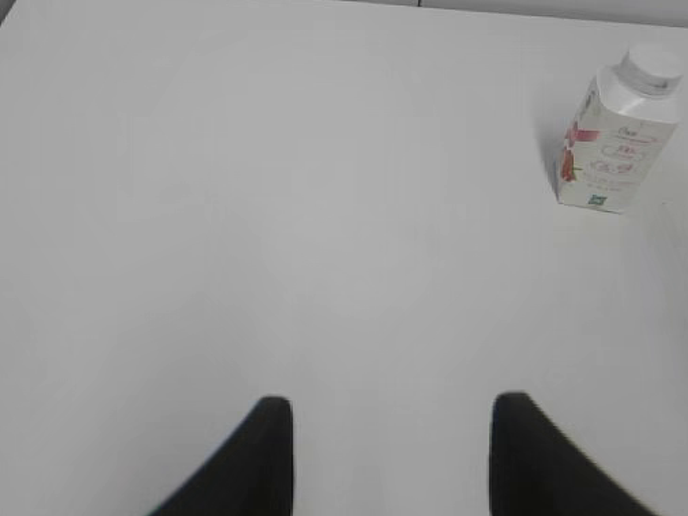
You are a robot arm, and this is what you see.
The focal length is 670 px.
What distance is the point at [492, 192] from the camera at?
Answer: 453 mm.
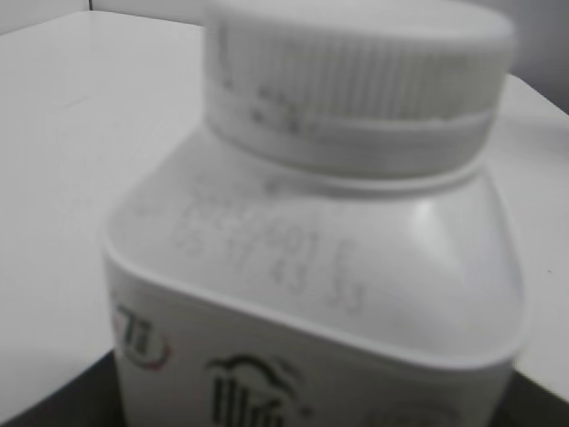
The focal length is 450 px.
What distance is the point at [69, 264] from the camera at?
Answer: 216 mm.
